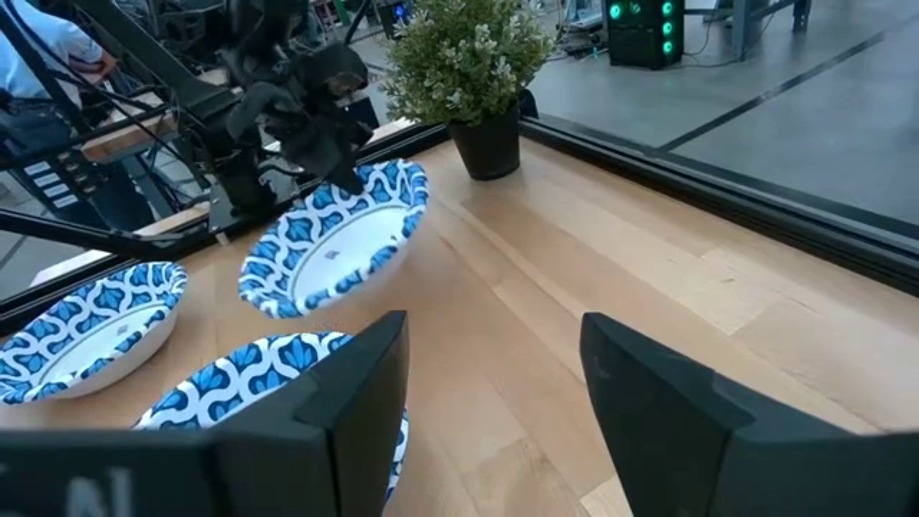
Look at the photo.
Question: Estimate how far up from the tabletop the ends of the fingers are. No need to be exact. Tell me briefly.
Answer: The tool tip's height over the tabletop is 17 centimetres.

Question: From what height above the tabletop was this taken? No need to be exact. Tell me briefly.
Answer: The camera is 24 centimetres above the tabletop.

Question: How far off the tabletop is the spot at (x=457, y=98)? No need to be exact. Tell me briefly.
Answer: Relative to the tabletop, the height of the spot at (x=457, y=98) is 12 centimetres.

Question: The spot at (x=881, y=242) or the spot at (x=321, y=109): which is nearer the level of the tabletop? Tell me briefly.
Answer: The one that's lower is the spot at (x=881, y=242).

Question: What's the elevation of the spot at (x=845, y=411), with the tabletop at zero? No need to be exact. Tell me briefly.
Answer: The spot at (x=845, y=411) is 0 centimetres above the tabletop.

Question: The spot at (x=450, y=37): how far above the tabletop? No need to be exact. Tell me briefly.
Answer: Measured up from the tabletop, the spot at (x=450, y=37) is at 17 centimetres.

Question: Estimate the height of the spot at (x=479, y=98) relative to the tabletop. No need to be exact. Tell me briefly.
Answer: Measured up from the tabletop, the spot at (x=479, y=98) is at 11 centimetres.

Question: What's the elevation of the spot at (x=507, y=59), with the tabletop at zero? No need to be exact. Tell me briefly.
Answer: Measured up from the tabletop, the spot at (x=507, y=59) is at 14 centimetres.

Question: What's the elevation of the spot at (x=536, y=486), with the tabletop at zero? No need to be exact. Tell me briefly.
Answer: The spot at (x=536, y=486) is 0 centimetres above the tabletop.

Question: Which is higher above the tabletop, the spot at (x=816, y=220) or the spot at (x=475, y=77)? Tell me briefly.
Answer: The one that's higher is the spot at (x=475, y=77).

